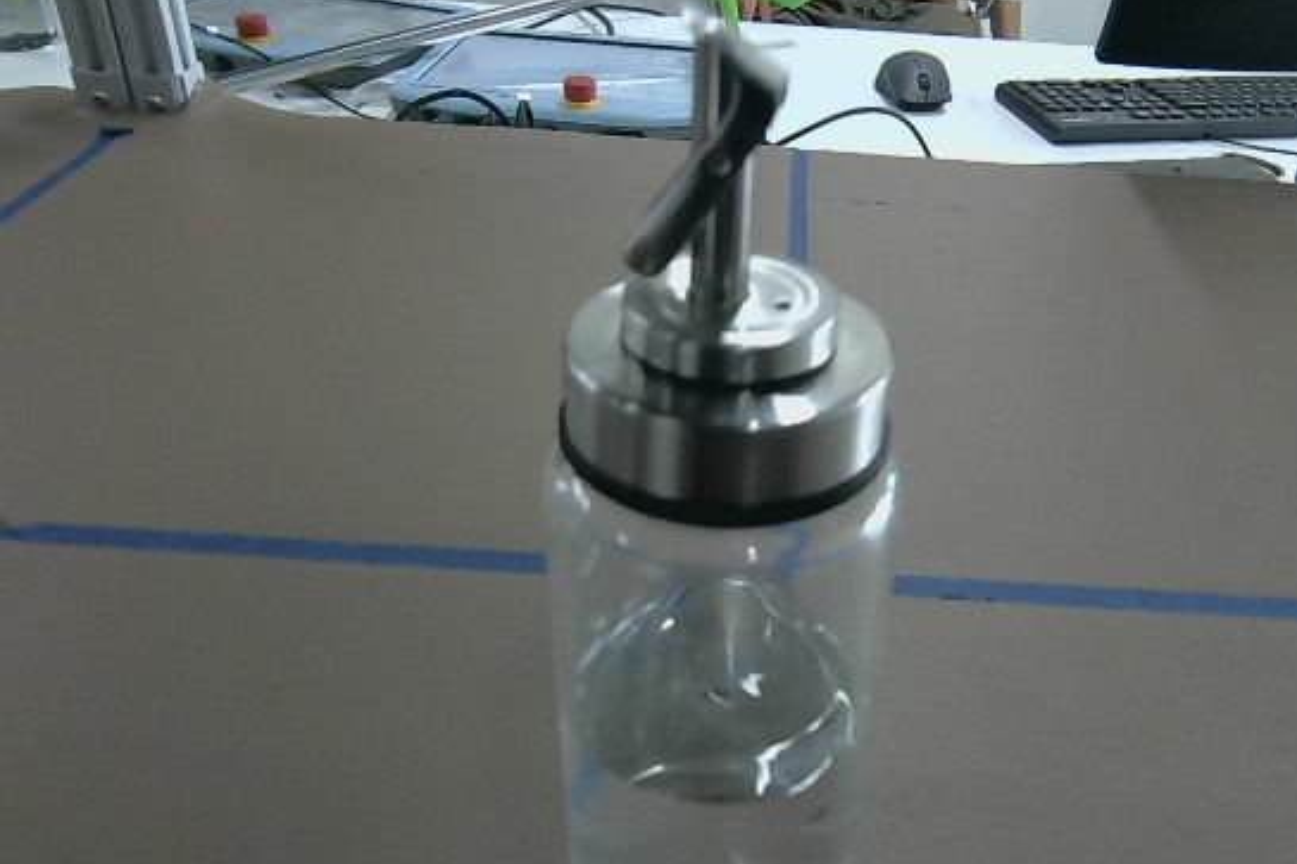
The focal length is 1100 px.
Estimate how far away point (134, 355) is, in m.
0.456
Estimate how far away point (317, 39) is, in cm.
106.0
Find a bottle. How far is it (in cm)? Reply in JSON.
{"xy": [722, 481], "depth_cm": 15.0}
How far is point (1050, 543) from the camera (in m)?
0.396
